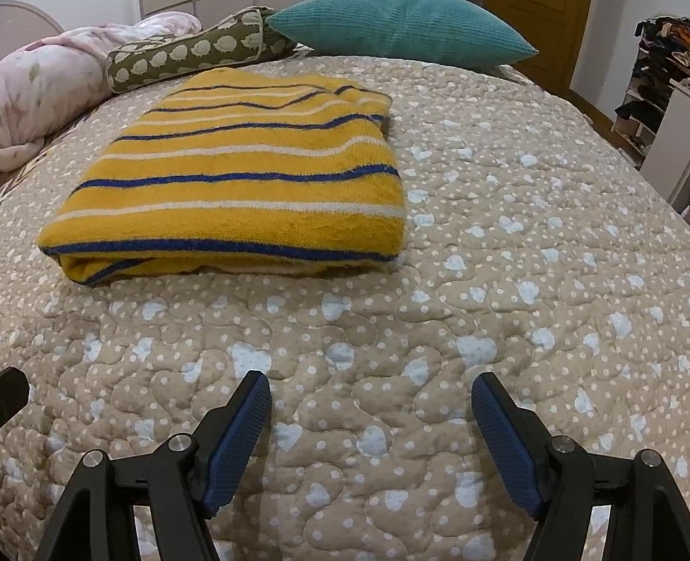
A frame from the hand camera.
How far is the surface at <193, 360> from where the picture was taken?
13.3 cm.

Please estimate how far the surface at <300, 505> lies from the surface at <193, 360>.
7.6 cm.

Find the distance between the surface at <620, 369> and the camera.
12.2 cm.

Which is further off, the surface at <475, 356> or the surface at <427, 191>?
The surface at <427, 191>.

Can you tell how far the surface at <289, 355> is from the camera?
13.7 cm.

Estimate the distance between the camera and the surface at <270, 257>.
14.5 cm.

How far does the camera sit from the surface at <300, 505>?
9.8 cm.

